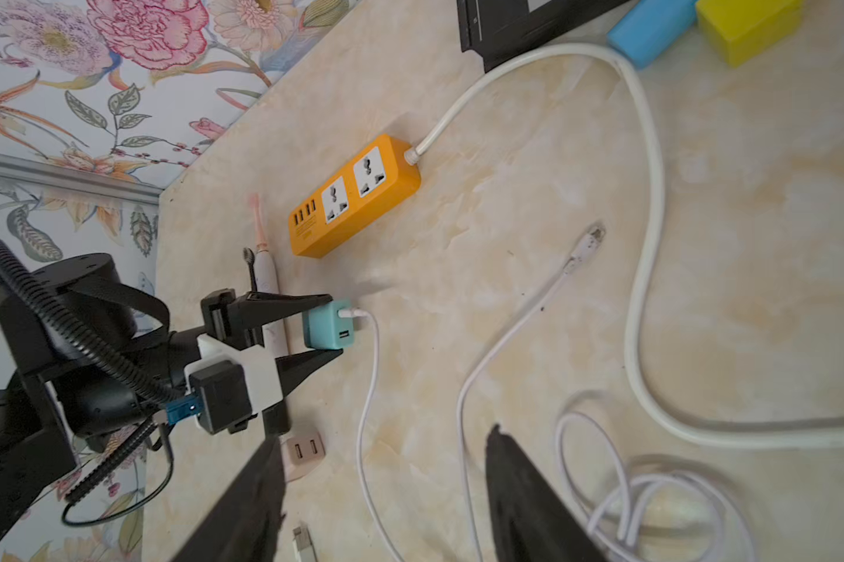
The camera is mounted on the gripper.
Operator: Judged from the camera's view, is the sentence 'the teal adapter is not on the gripper's right' true or false?
Robot: true
Operator: If I crop the image to keep only what lies left of the gripper, will the teal adapter still be in the crop?
Robot: yes
Operator: If the photo were read like a map with north at the top, which of the orange power strip or the teal adapter would be further north?
Robot: the orange power strip
